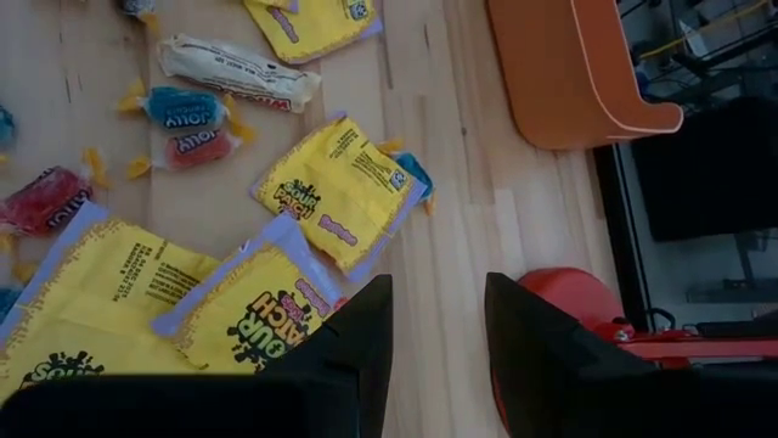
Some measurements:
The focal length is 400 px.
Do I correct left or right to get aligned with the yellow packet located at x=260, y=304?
Left!
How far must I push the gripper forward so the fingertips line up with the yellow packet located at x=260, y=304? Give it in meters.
0.066 meters more.
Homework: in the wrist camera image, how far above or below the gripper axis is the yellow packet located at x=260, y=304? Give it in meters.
Moving 0.047 meters down aligns it.
